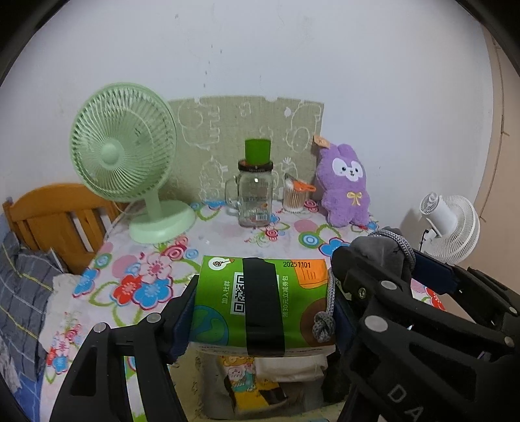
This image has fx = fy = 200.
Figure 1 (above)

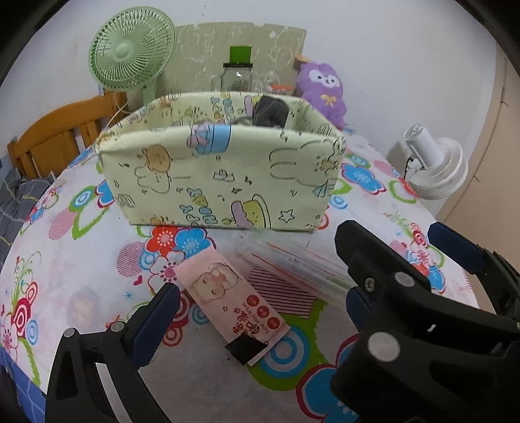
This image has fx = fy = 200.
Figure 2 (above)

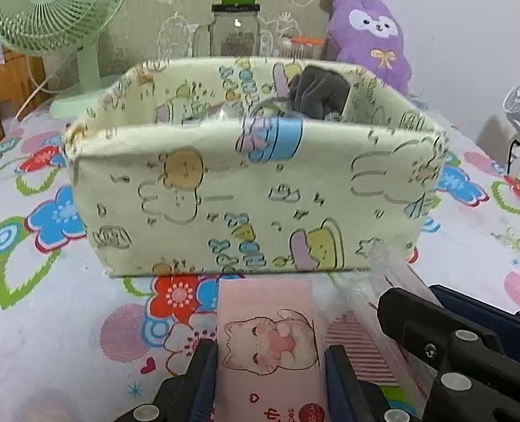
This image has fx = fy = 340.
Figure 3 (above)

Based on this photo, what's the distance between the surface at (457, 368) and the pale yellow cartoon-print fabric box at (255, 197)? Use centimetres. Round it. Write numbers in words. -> Twelve centimetres.
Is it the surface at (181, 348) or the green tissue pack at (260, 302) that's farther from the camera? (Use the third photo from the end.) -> The green tissue pack at (260, 302).
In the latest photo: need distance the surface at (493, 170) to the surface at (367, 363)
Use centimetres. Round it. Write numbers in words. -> Thirty-four centimetres.
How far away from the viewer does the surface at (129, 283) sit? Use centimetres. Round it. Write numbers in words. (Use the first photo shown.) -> Twenty-nine centimetres.
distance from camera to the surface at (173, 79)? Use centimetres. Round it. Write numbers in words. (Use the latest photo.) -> Twenty-seven centimetres.
